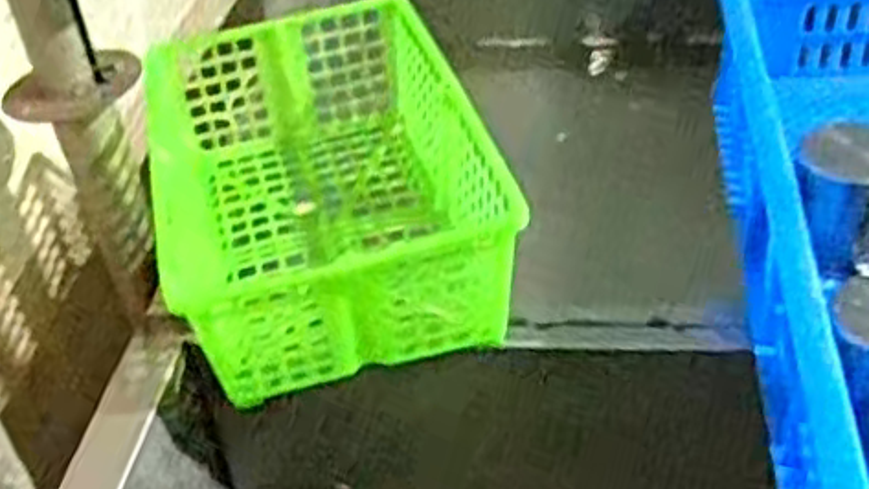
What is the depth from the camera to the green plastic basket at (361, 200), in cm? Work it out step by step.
Edge pixels: (160, 291), (526, 200)
Actual span across the line of sight ~ 27.4 cm
Span in the image = sqrt((526 - 160)**2 + (291 - 200)**2) = 377 px
Focal length ~ 1040 px
Depth = focal length * actual span / span in the image = 1040 * 27.4 / 377 = 75.6 cm
